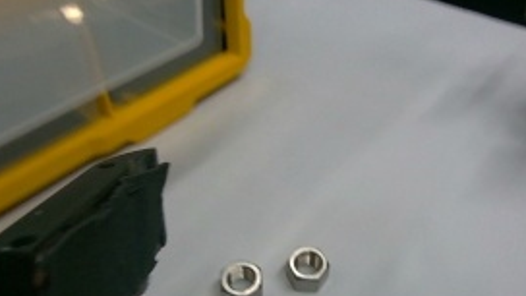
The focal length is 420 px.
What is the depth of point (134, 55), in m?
0.27
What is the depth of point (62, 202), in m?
0.07
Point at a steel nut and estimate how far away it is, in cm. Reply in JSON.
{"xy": [308, 264], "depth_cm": 22.8}
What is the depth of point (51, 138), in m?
0.25
